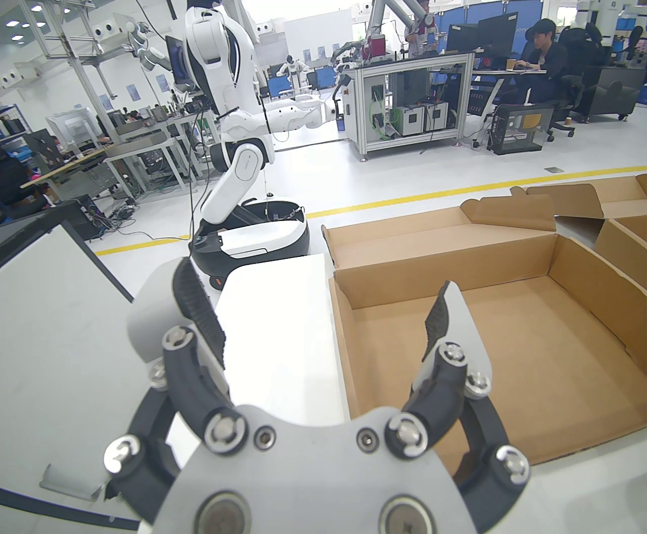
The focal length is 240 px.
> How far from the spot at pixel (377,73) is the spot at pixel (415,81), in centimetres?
Around 70.0 cm
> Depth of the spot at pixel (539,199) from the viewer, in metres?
Around 0.328 m
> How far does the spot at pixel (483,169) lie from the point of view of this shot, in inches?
Around 87.2 in
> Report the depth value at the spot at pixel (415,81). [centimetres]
Around 273.0 cm
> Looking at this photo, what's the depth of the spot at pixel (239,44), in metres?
Around 0.909 m
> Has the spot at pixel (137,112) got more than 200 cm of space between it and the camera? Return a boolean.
True
